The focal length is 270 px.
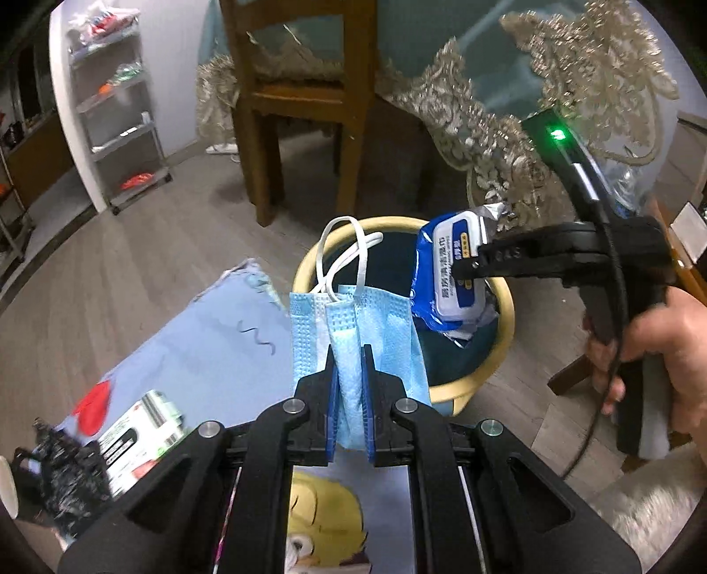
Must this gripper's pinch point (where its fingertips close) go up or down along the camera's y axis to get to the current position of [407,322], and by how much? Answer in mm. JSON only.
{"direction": "up", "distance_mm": 19}

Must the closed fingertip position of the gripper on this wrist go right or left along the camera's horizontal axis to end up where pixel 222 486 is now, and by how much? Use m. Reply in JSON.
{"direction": "left", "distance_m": 0.035}

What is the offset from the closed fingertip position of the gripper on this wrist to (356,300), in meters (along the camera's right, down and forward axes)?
(0.003, -0.030, 0.001)

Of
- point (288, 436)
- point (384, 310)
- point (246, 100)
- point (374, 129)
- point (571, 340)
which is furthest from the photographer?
point (571, 340)

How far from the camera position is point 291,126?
53.95 inches

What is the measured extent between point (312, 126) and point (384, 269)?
1334 mm

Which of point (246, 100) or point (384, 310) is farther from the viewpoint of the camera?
point (246, 100)

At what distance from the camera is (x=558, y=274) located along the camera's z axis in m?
0.107

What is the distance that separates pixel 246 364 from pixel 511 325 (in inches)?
11.55

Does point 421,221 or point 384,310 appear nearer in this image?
point 384,310

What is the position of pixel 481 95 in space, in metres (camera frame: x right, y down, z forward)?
(0.162, -0.239, 0.243)

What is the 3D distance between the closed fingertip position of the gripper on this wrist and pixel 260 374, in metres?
0.163

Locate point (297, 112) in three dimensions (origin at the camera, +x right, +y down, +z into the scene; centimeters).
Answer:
(-10.1, -33.5, 43.2)

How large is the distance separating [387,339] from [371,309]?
0.054 ft

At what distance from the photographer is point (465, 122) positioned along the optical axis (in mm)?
285

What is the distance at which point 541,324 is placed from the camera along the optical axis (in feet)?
1.888

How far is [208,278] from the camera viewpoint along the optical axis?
0.644 metres

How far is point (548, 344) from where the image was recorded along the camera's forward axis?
21.21 inches

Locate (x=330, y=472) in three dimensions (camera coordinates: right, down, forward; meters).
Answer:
(-0.018, 0.163, 0.201)

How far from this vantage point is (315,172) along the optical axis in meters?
0.987

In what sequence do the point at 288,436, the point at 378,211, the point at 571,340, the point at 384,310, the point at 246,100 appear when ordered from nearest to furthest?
the point at 288,436 < the point at 384,310 < the point at 246,100 < the point at 571,340 < the point at 378,211

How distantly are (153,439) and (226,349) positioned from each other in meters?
0.132

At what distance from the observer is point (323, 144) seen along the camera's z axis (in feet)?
3.887

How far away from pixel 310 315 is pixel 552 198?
1.081ft

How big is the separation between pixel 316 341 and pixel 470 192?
33.0 centimetres

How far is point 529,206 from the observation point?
28.5 centimetres

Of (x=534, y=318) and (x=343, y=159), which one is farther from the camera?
(x=534, y=318)
